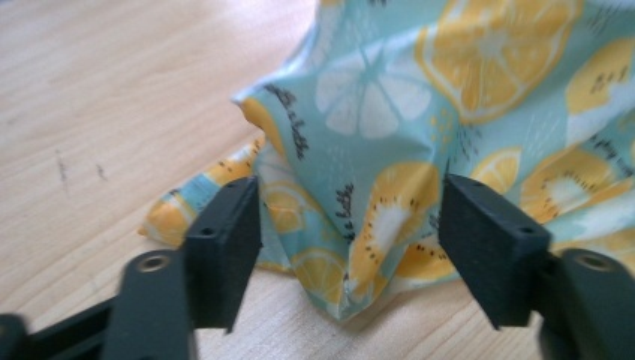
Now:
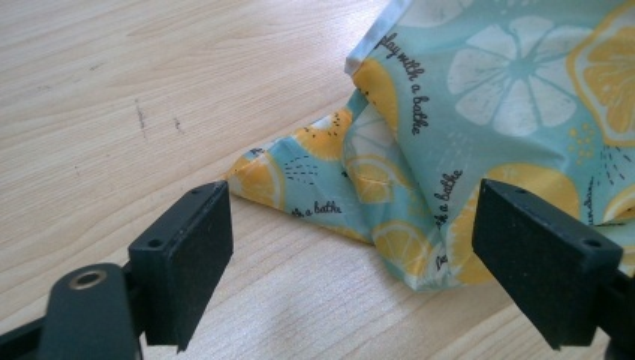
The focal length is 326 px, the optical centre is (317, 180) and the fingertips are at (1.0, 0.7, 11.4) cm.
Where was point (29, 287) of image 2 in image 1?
out of view
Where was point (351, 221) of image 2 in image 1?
[275, 254]
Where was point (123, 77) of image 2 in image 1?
[44, 127]
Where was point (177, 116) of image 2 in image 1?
[100, 162]
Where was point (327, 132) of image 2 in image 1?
[245, 163]
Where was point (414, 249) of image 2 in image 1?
[333, 275]
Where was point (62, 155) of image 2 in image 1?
out of view
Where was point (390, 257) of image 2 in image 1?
[310, 287]
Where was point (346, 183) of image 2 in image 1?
[266, 215]
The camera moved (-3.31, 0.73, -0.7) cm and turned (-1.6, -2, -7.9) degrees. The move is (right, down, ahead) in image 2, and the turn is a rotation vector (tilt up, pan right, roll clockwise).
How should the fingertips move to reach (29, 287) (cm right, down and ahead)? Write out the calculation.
Same point in image 1: out of view, so can't triangulate
Depth by eye ≈ 15.7 cm
Right of the camera = (x − centre x) × depth / focal length = (29 − 317) × 15.7 / 326 = -13.9 cm
Down from the camera = (y − centre y) × depth / focal length = (287 − 180) × 15.7 / 326 = 5.2 cm
From the fingertips = (right, down, depth) − fingertips = (-13.9, 5.2, 15.7) − (1.0, 0.7, 11.4) = (-14.9, 4.5, 4.3) cm
Would the fingertips close on that exact spot? no
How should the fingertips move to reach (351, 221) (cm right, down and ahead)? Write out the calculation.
Same point in image 1: (275, 254)
Lens distortion: small
Without the rotation = (275, 254) rotated by (1.6, 2, 7.9) degrees = (278, 239)
Disparity in x = 278 − 351 = -73 px
Pixels from centre = 278 − 317 = -39 px
Depth = (focal length × move right − pixels from centre × move ahead) / disparity = (326 × (-3.31) − (-39) × (-0.7)) / (-73) = (-1079.06 − 27.3) / (-73) = -1106.36 / (-73) = 15.2 cm
Right of the camera = (x − centre x) × depth / focal length = (351 − 317) × 15.2 / 326 = 1.6 cm
Down from the camera = (y − centre y) × depth / focal length = (221 − 180) × 15.2 / 326 = 1.9 cm
From the fingertips = (right, down, depth) − fingertips = (1.6, 1.9, 15.2) − (1.0, 0.7, 11.4) = (0.6, 1.2, 3.8) cm
Would the fingertips close on that exact spot? no
